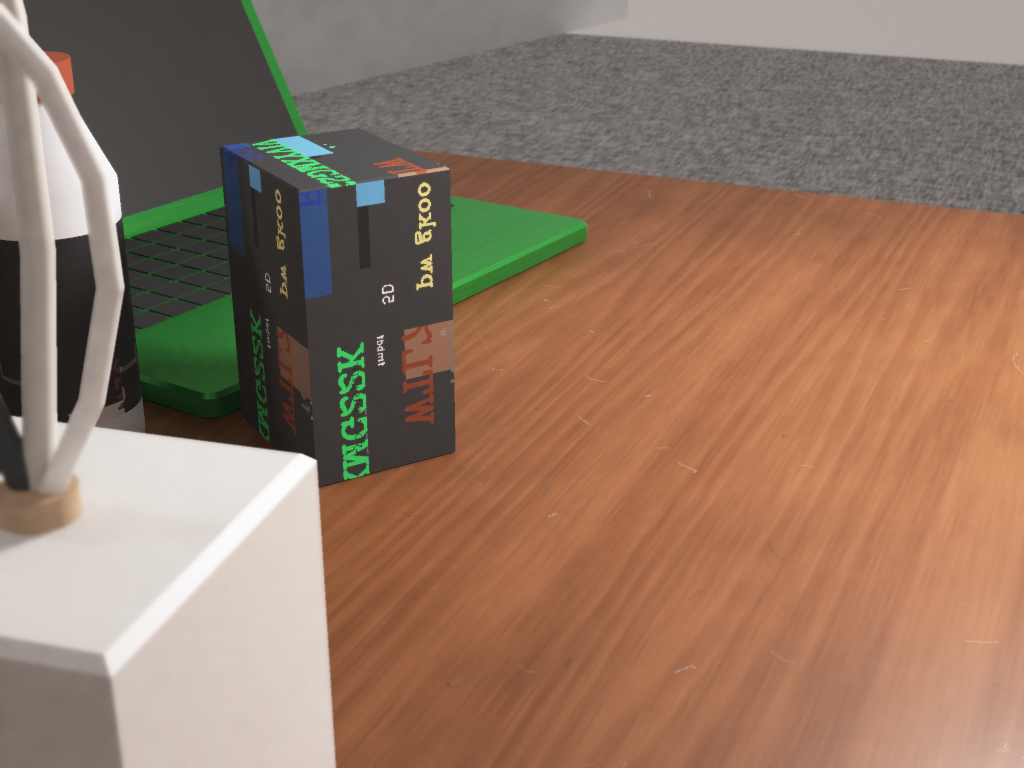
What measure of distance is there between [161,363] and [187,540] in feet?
1.36

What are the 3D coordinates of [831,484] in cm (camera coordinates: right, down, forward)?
(12.0, 3.8, 54.1)

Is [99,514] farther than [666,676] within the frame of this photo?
No

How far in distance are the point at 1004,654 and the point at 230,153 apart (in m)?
0.33

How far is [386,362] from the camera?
536mm

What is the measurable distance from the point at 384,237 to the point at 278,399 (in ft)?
0.27

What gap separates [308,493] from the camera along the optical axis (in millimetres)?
249

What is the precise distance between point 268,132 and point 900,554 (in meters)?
0.54

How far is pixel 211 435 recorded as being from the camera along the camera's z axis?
1.913 ft

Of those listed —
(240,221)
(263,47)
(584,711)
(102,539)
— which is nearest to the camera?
(102,539)

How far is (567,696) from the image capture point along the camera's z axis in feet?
1.37

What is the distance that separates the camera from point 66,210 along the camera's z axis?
524 mm

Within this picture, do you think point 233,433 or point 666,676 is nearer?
point 666,676

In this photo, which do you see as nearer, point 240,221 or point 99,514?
point 99,514

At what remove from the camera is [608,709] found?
41.2cm

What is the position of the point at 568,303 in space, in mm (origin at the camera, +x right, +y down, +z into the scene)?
(29, -41, 727)

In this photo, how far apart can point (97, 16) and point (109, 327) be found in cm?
65.9

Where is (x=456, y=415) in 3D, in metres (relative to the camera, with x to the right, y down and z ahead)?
(-0.023, 0.013, 0.601)

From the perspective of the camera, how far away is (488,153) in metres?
3.52

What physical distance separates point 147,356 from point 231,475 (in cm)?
40.4

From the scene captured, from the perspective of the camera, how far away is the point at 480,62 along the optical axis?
4.64m

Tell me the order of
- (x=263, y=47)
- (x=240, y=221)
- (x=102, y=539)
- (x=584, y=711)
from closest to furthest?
(x=102, y=539) < (x=584, y=711) < (x=240, y=221) < (x=263, y=47)

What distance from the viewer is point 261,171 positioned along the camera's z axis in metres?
0.52
